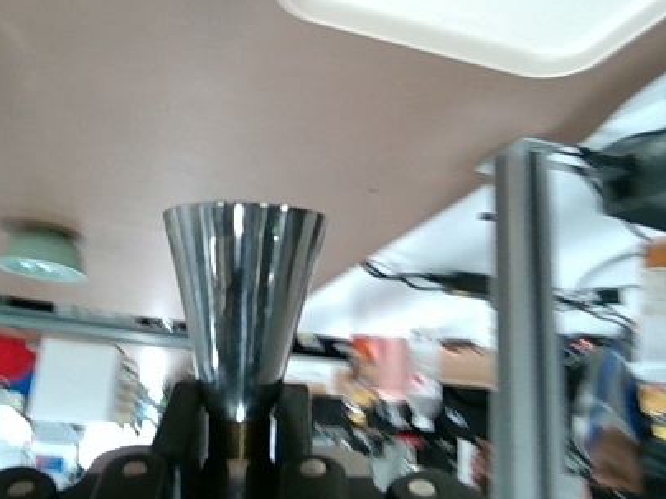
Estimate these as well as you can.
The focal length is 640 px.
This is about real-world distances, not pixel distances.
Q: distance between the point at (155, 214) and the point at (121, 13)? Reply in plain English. As the crow flies, the point at (155, 214) to the point at (121, 13) is 448 mm.
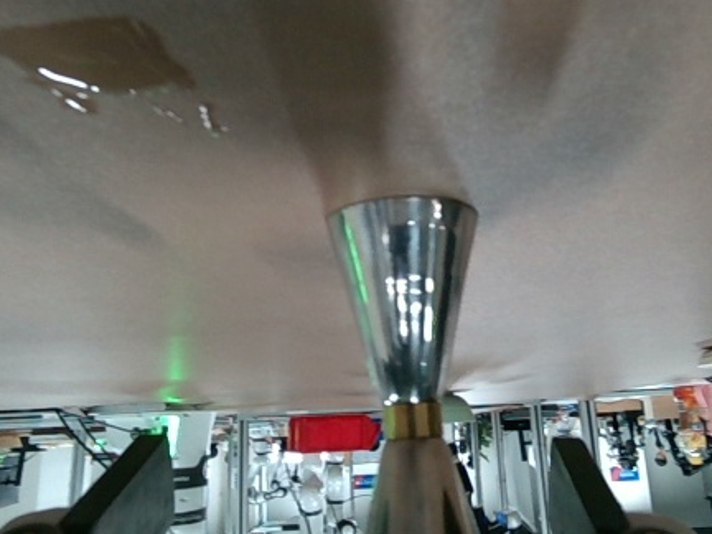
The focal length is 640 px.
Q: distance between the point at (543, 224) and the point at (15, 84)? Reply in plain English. As the crow flies, the point at (543, 224) to the point at (15, 84) is 134 mm.
